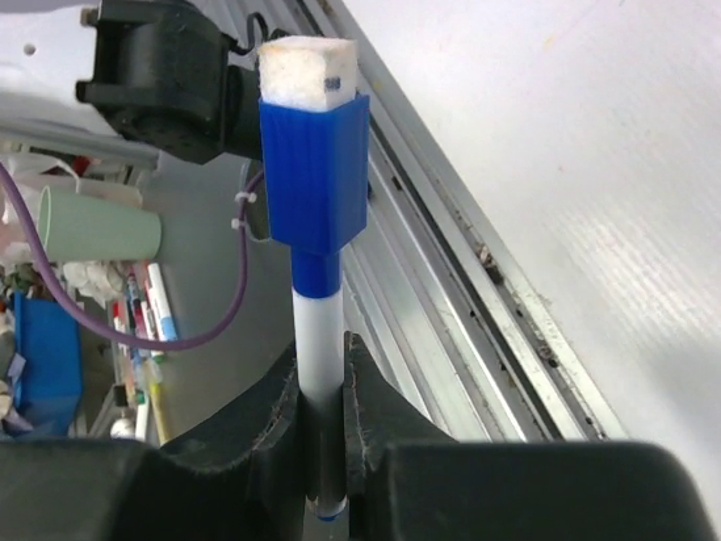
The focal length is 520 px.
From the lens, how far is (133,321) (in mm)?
660

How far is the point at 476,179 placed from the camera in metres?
0.273

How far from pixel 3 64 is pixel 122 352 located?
1.536 feet

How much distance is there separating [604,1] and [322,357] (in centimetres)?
21.4

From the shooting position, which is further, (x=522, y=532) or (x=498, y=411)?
(x=498, y=411)

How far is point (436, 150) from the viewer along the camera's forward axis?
11.72 inches

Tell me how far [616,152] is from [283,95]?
182 mm

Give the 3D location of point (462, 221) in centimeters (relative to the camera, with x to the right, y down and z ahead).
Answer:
(5.4, -2.6, 27.9)

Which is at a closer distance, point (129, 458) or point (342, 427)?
point (129, 458)

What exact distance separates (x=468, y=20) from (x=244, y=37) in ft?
0.961

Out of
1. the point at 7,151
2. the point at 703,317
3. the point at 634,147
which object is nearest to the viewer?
the point at 703,317

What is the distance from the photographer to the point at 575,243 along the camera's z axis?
8.95 inches

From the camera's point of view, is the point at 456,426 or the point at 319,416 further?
the point at 456,426

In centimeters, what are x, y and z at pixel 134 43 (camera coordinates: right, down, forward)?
(-13.0, -13.0, 29.5)

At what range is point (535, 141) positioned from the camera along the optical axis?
9.75 inches

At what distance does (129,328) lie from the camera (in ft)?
2.190

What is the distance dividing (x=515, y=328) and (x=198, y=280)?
15.24 inches

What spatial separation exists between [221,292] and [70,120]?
0.220 meters

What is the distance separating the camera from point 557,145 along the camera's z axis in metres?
0.238

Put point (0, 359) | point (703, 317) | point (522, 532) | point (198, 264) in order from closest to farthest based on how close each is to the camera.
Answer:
point (522, 532)
point (703, 317)
point (198, 264)
point (0, 359)

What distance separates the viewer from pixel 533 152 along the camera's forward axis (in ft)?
0.813

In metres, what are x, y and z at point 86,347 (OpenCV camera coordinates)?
(-1.065, 0.298, 1.967)

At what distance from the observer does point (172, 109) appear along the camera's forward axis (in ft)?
0.982
